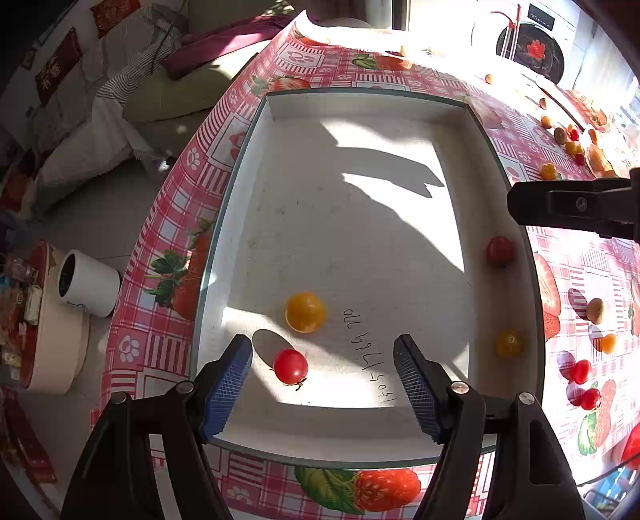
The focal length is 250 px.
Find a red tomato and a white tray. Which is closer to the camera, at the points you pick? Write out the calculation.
Red tomato: at (290, 363), depth ≈ 12.9 cm
White tray: at (365, 199), depth ≈ 18.0 cm
Compare the depths: 12.9 < 18.0
Closer to the camera: red tomato
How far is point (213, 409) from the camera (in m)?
0.068
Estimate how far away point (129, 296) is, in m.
0.121
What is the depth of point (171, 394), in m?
0.067
